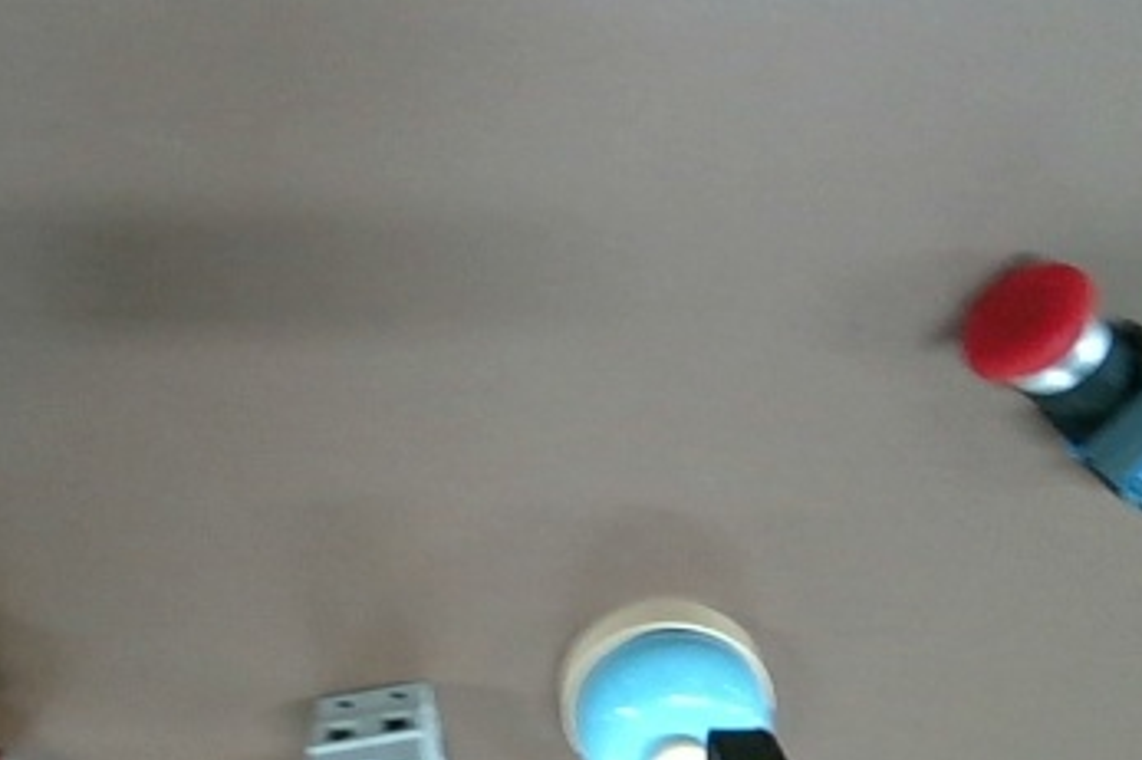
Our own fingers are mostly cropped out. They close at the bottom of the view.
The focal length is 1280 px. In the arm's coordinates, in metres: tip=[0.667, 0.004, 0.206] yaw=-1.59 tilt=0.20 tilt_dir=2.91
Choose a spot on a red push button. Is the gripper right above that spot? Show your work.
Red push button: at (1104, 376)
Going straight down, the gripper lands at: (400, 273)
Gap right in the picture ≈ 0.187 m
Gap up in the picture ≈ -0.019 m
Picture right, in the arm's axes = (cos(yaw), sin(yaw)) = (cos(-1.59), sin(-1.59)) = (-0.019, -1.000)
Picture up, in the arm's axes = (-sin(yaw), cos(yaw)) = (1.000, -0.019)
Move = gap right × picture right + gap up × picture up = 0.187 × (-0.019, -1.000) + (-0.019) × (1.000, -0.019) = (-0.023, -0.187) m
Target = tip + move = (0.667, 0.004) + (-0.023, -0.187) = (0.644, -0.183) m
Length of the move = √((-0.023)² + (-0.187)²) = 0.188 m
Lined up (within 0.02 m)? 0.188 ≥ 0.02, so no
